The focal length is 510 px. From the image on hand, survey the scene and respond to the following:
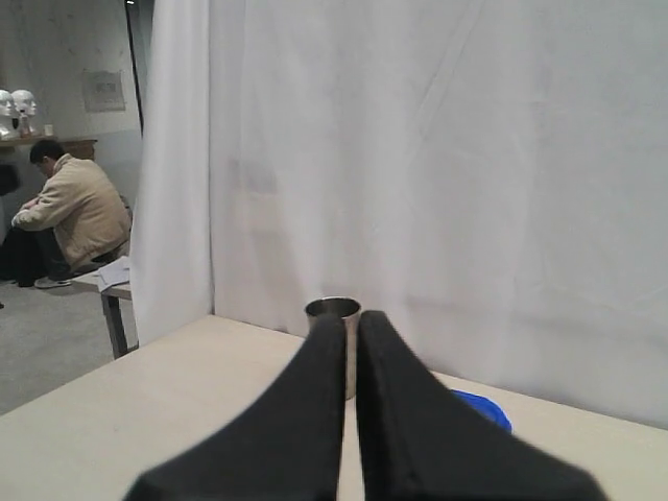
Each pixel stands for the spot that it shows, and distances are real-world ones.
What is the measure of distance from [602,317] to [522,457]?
2.508 ft

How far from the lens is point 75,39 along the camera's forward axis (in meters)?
3.61

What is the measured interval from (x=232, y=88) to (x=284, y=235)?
29.3cm

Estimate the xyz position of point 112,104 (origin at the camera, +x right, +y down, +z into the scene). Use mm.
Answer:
(-1541, -871, 3618)

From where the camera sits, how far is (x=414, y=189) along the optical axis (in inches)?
32.69

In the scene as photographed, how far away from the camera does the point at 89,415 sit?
2.604ft

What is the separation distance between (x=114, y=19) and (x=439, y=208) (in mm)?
3395

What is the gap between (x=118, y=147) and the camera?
144.56 inches

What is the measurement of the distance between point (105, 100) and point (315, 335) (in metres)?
3.98

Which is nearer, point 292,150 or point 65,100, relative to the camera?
point 292,150

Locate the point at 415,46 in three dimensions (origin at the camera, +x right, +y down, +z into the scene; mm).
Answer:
(125, -275, 777)

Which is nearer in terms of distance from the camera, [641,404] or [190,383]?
[641,404]

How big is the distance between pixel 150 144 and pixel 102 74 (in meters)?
3.07

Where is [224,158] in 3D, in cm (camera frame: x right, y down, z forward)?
(-21.2, -14.1, 101.2)

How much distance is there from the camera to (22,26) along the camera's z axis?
147.67 inches

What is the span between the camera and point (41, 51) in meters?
3.74

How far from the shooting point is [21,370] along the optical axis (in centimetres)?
241.3

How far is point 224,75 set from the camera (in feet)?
3.18

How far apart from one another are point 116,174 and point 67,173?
0.84m

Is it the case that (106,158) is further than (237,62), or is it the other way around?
(106,158)

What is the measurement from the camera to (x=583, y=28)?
2.173ft

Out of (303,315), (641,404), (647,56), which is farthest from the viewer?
(303,315)

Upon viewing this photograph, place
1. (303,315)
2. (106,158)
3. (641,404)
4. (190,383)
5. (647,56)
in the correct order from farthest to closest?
(106,158)
(303,315)
(190,383)
(641,404)
(647,56)
